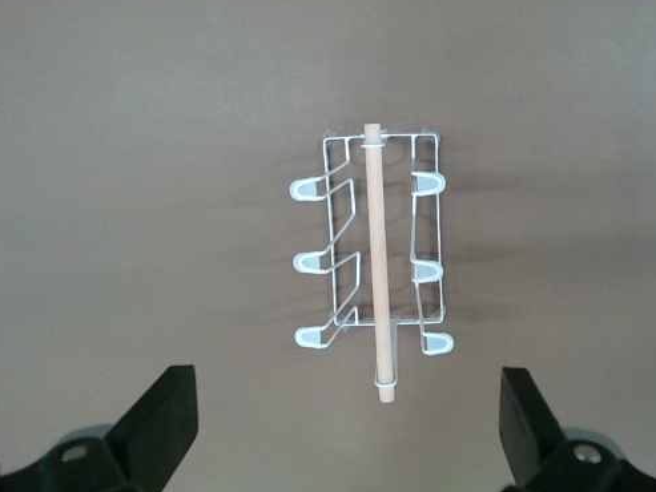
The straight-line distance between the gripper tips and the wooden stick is 28.9 cm.
